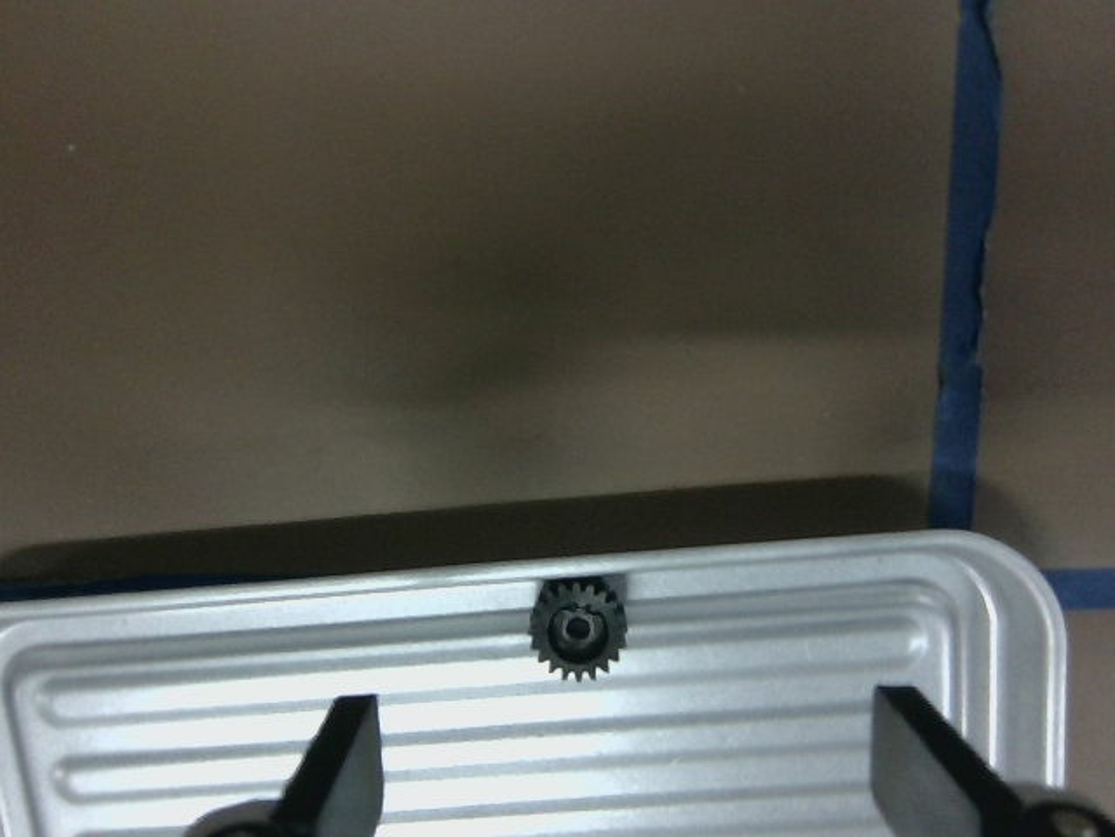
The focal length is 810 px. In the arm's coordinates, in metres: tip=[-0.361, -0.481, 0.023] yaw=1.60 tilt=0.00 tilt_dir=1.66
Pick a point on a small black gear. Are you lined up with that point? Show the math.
Small black gear: at (579, 623)
Going straight down, the gripper lands at: (615, 676)
Error right in the picture ~ -0.008 m
Error up in the picture ~ 0.009 m
Picture right, in the arm's axes = (cos(yaw), sin(yaw)) = (cos(1.60), sin(1.60)) = (-0.029, 1.000)
Picture up, in the arm's axes = (-sin(yaw), cos(yaw)) = (-1.000, -0.029)
Move = error right * picture right + error up * picture up = -0.008 * (-0.029, 1.000) + 0.009 * (-1.000, -0.029) = (-0.009, -0.008) m
Goal = tip + move = (-0.361, -0.481) + (-0.009, -0.008) = (-0.370, -0.489) m
Length of the move = sqrt((-0.009)**2 + (-0.008)**2) = 0.012 m
Lined up (within 0.02 m)? 0.012 < 0.02, so yes
